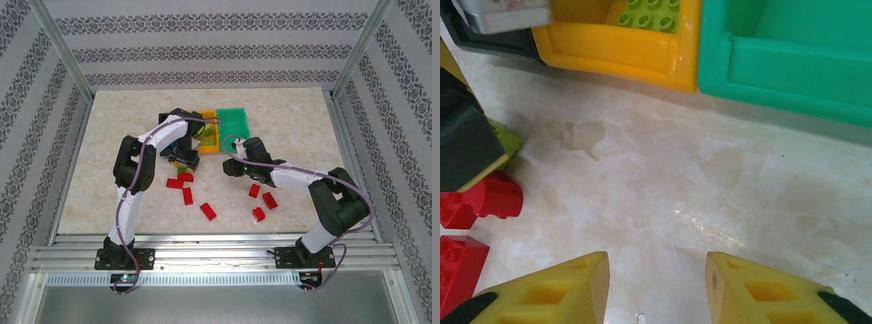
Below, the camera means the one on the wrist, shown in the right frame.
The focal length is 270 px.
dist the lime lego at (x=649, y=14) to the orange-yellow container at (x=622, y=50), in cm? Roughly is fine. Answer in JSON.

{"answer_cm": 4}

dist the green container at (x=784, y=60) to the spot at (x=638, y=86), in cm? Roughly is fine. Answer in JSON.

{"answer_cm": 11}

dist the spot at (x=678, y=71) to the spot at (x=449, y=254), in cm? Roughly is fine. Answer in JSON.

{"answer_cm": 20}

